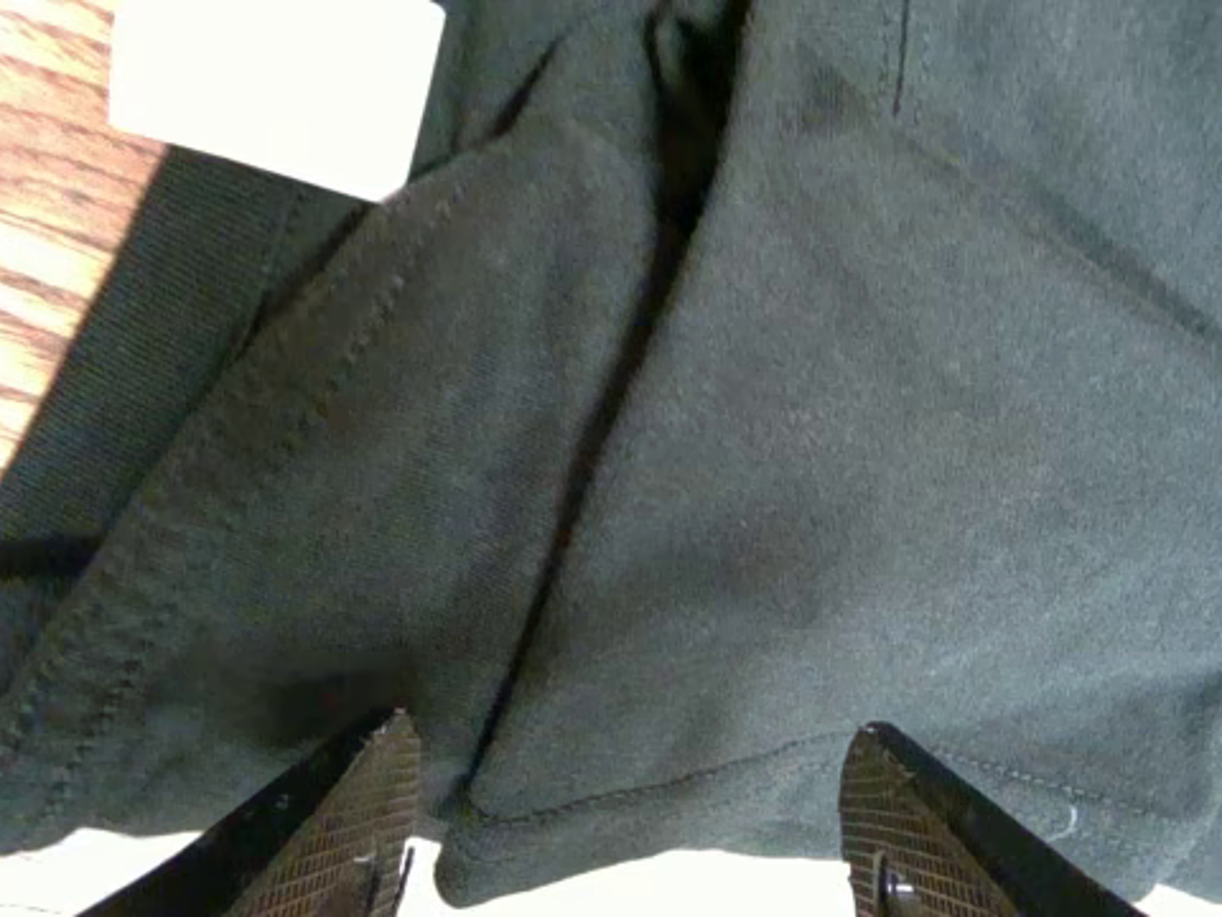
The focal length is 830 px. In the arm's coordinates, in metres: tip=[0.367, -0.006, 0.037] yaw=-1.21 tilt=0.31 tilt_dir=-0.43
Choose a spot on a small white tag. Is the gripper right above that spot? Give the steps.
Small white tag: at (281, 85)
Where the gripper would land: (578, 618)
Offset right in the image ≈ -0.037 m
Offset up in the image ≈ 0.077 m
Image right, in the arm's axes = (cos(yaw), sin(yaw)) = (cos(-1.21), sin(-1.21)) = (0.353, -0.936)
Image up, in the arm's axes = (-sin(yaw), cos(yaw)) = (0.936, 0.353)
Move = offset right · image right + offset up · image up = -0.037 · (0.353, -0.936) + 0.077 · (0.936, 0.353) = (0.059, 0.062) m
Goal = tip + move = (0.367, -0.006) + (0.059, 0.062) = (0.426, 0.056) m
Length of the move = √(0.059² + 0.062²) = 0.086 m
Lined up (within 0.02 m)? 0.086 ≥ 0.02, so no
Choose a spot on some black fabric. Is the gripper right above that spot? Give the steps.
Black fabric: at (851, 390)
Where the gripper would land: (578, 618)
Offset right in the image ≈ 0.044 m
Offset up in the image ≈ 0.036 m
Image right, in the arm's axes = (cos(yaw), sin(yaw)) = (cos(-1.21), sin(-1.21)) = (0.353, -0.936)
Image up, in the arm's axes = (-sin(yaw), cos(yaw)) = (0.936, 0.353)
Move = offset right · image right + offset up · image up = 0.044 · (0.353, -0.936) + 0.036 · (0.936, 0.353) = (0.049, -0.028) m
Goal = tip + move = (0.367, -0.006) + (0.049, -0.028) = (0.416, -0.034) m
Length of the move = √(0.049² + (-0.028)²) = 0.056 m
Lined up (within 0.02 m)? 0.056 ≥ 0.02, so no
